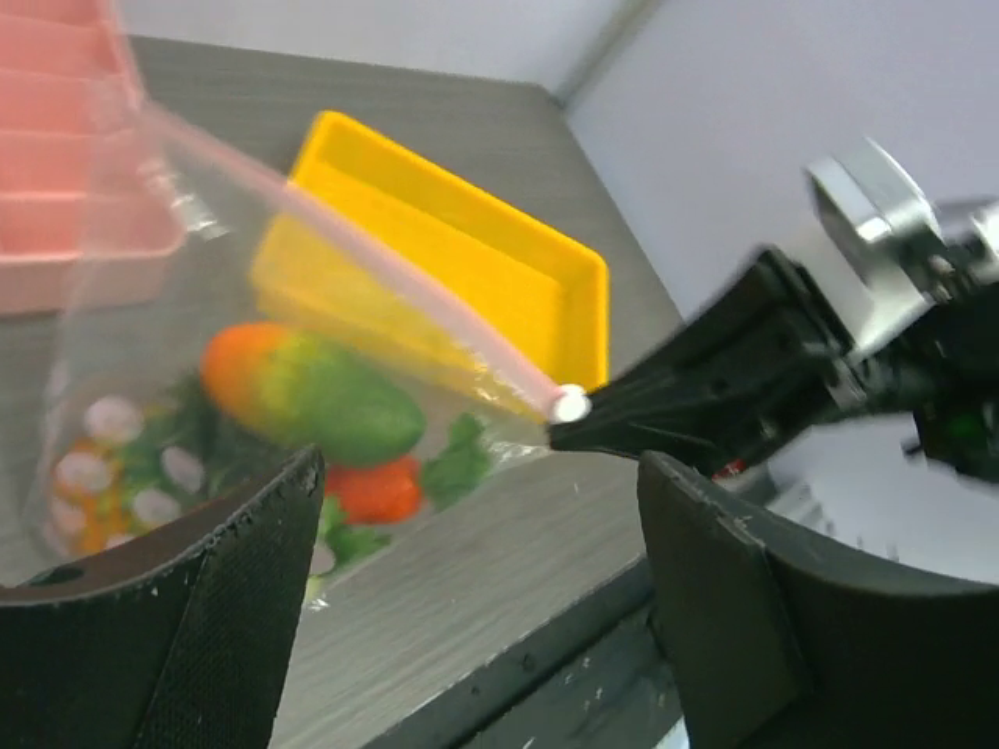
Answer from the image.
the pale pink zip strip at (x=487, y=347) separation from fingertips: 5.0 inches
